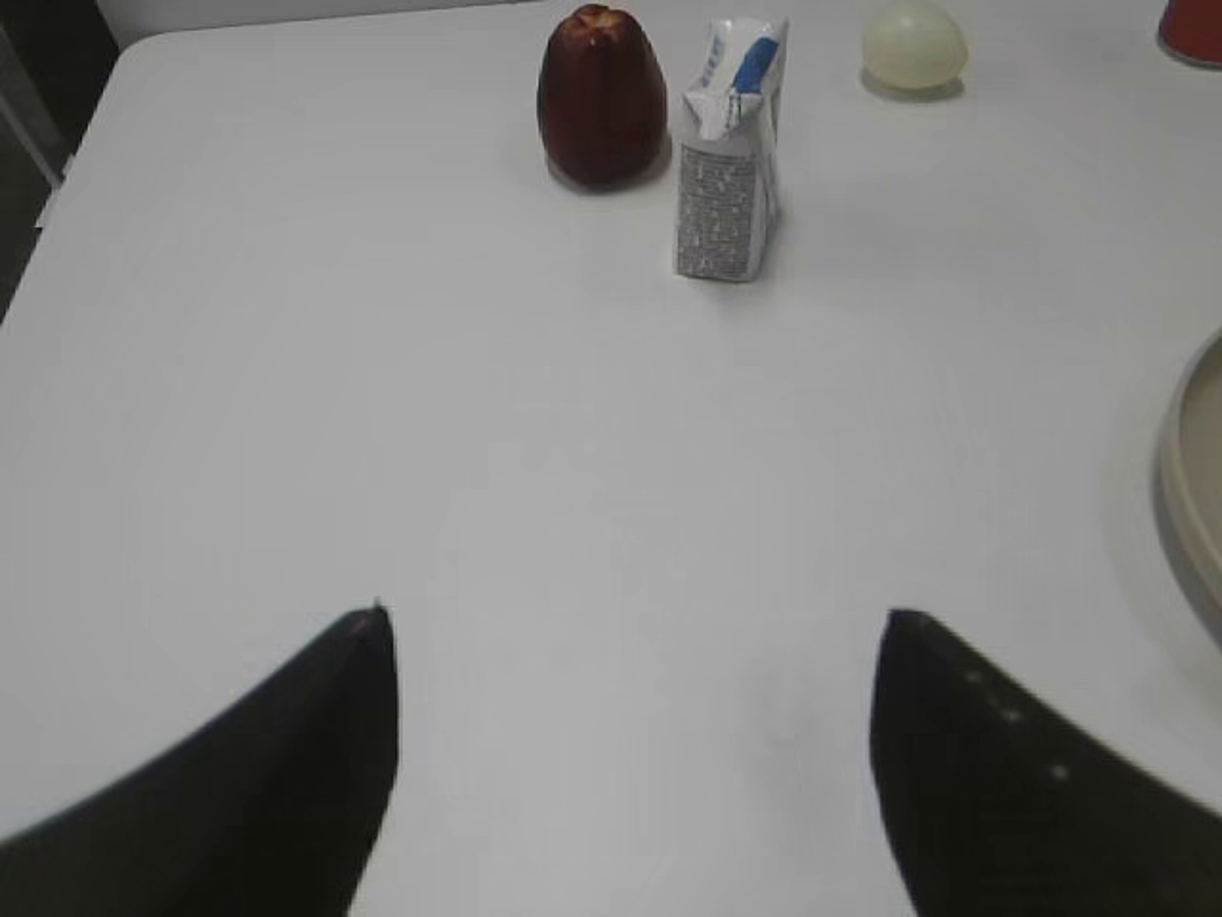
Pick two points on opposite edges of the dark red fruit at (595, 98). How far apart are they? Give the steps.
Physical span ~ 6.7 cm
Edge pixels: (537, 98), (667, 98)
Apparent span = 667 - 537 = 130 px
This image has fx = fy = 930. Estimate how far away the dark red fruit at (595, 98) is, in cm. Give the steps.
Distance from the camera = focal length * physical span / apparent span = 930 * 6.7 / 130 = 47.9 cm
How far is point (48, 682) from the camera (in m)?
0.33
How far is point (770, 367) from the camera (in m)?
0.42
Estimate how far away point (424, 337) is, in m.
0.43
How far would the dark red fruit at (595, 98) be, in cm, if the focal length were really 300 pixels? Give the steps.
Distance from the camera = focal length * physical span / apparent span = 300 * 6.7 / 130 = 15.5 cm
